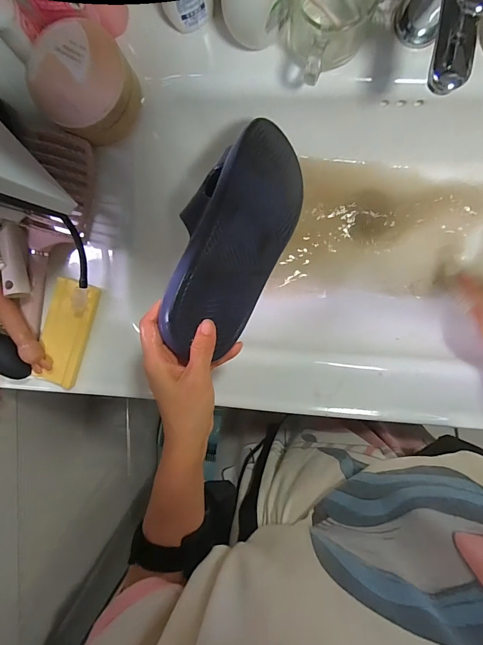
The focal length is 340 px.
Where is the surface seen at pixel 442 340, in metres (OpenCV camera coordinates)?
(0.272, 0.025, 0.464)

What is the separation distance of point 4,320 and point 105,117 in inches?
9.91

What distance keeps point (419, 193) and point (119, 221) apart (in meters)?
0.415

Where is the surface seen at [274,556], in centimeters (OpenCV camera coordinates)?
(2.5, 18.0, 26.3)

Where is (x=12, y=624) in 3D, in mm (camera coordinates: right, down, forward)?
(-379, 500, 568)

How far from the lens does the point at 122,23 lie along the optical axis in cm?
38.3

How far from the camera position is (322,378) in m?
0.435

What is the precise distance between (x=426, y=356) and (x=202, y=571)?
36.2cm

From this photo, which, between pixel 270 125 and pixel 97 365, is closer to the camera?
pixel 270 125

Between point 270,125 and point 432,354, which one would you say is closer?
point 270,125

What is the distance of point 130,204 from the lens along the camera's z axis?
43.7cm

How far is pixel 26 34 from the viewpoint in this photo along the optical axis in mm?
352

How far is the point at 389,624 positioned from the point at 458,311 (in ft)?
1.352

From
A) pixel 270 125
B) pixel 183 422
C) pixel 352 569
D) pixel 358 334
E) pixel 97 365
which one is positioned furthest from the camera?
pixel 358 334

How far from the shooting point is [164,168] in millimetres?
474

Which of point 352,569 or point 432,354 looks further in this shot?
point 432,354

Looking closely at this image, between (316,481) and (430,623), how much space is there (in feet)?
0.648

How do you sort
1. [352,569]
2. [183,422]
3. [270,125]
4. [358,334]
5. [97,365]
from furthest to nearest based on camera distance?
[358,334] → [97,365] → [270,125] → [183,422] → [352,569]

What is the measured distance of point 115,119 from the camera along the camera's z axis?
1.226 feet

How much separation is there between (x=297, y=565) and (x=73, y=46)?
51.5 cm

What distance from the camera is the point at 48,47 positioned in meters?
0.352

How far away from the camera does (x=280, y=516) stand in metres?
0.360

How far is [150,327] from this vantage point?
0.316m
